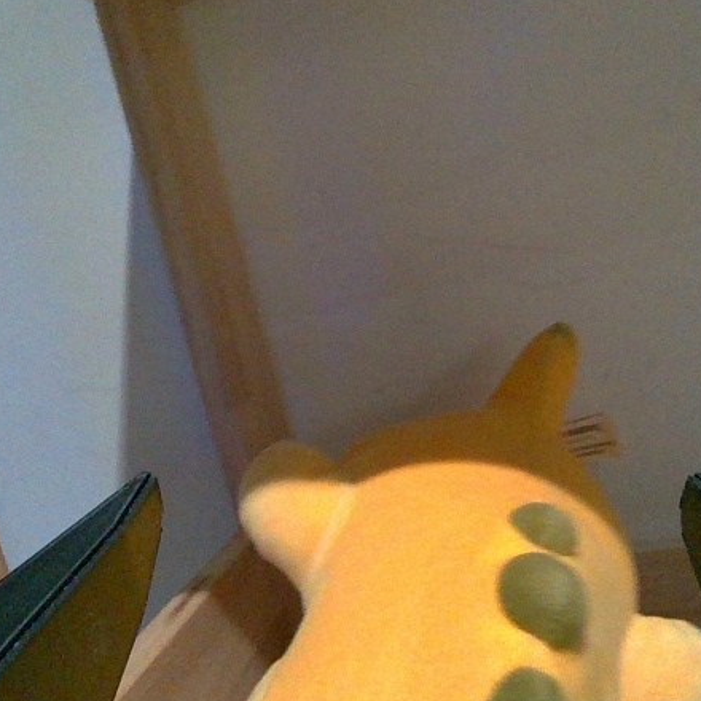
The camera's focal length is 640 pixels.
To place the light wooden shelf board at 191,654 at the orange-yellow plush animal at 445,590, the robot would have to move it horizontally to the right in the image.
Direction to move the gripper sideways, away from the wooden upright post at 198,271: right.
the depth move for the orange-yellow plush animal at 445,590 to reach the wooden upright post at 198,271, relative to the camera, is farther
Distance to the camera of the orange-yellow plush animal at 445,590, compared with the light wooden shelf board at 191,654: closer.
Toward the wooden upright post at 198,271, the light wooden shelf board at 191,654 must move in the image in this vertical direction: up.
